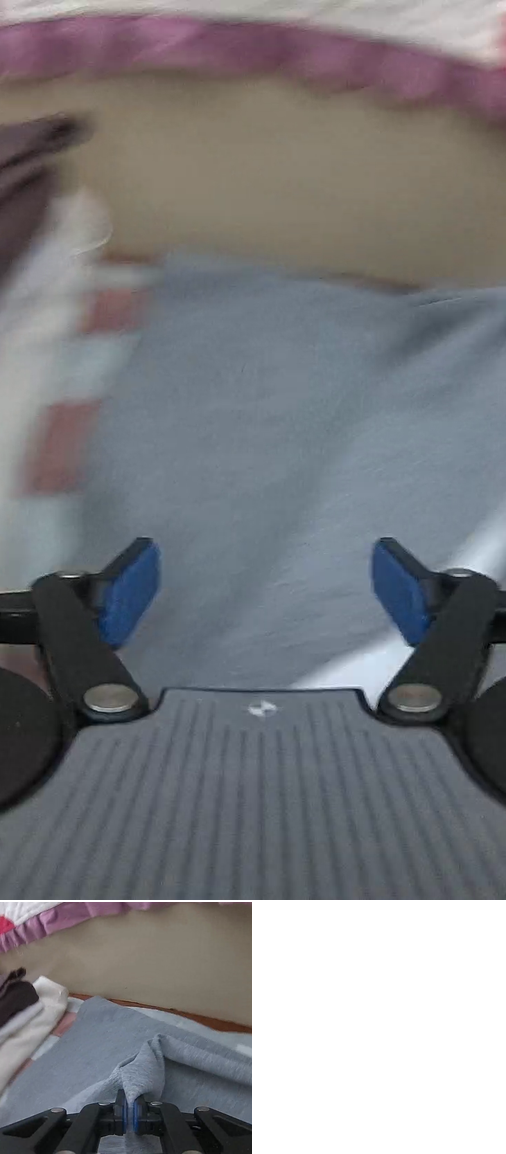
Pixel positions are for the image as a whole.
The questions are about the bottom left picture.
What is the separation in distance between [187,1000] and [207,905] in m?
0.14

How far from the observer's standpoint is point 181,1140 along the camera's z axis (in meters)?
0.06

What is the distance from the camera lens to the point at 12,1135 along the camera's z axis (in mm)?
66

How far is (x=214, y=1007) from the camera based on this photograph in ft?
0.91

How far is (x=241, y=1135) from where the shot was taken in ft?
0.22

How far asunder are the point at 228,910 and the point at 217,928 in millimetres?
27

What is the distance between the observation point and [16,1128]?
6.9cm

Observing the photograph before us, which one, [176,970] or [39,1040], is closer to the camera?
[176,970]

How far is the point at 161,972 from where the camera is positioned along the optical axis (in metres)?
0.29

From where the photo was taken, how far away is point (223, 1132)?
6.5 centimetres

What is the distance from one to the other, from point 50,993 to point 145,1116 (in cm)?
34.0

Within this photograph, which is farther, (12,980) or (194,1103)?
(12,980)

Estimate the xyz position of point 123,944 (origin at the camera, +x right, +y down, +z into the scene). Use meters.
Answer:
(-0.003, -0.119, 0.287)

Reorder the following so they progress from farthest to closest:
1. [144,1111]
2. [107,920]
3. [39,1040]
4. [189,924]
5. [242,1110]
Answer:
1. [39,1040]
2. [107,920]
3. [189,924]
4. [242,1110]
5. [144,1111]

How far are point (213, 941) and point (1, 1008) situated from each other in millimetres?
316

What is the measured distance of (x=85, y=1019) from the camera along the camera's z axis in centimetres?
35.3

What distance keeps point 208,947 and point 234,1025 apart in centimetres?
10.9

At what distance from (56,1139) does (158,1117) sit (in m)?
0.04

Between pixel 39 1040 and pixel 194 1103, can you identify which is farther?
pixel 39 1040

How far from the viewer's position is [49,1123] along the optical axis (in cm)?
7.3

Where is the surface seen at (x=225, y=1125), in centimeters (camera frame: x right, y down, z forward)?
(4.0, 3.9, 7.3)

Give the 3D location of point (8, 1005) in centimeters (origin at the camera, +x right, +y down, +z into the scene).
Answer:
(-19.2, -4.0, 31.1)

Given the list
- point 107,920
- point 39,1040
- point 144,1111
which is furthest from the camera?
point 39,1040
